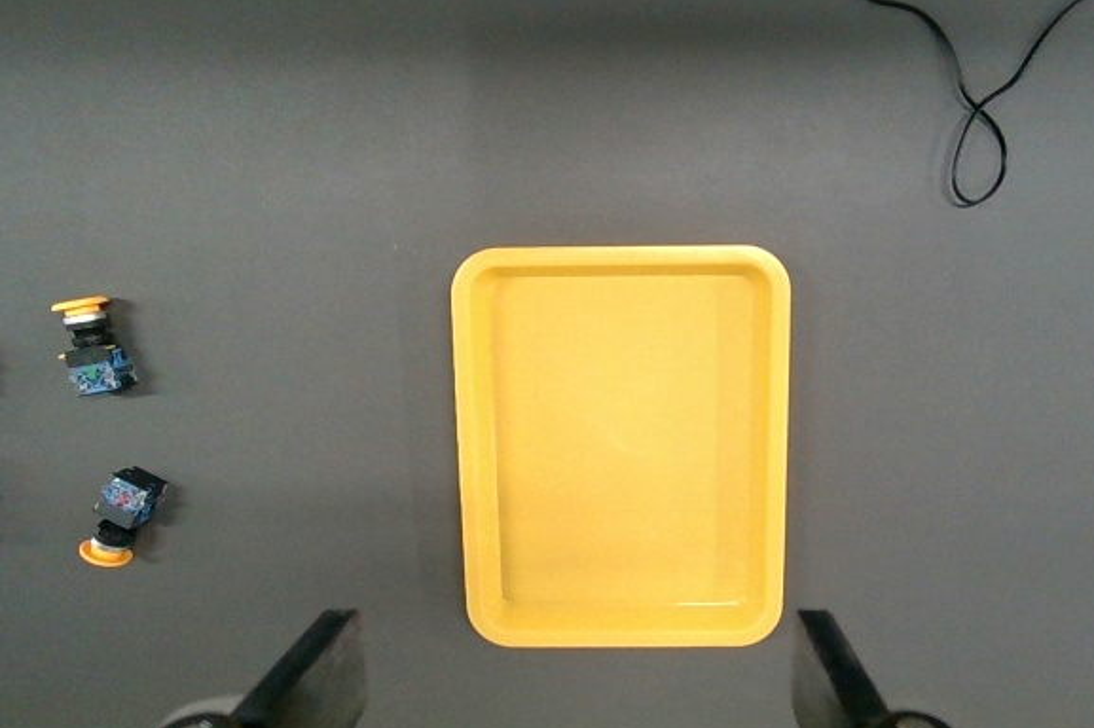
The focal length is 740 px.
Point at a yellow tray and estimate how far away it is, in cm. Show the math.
Position in the image: (620, 370)
Edge pixels: (621, 247), (621, 645)
Apparent size = 645 - 247 = 398 px
True size ≈ 33.6 cm
Depth = focal length · true size / apparent size = 740 · 33.6 / 398 = 62.5 cm
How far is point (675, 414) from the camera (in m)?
0.617
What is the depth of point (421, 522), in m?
0.638
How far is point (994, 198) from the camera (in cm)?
58.5
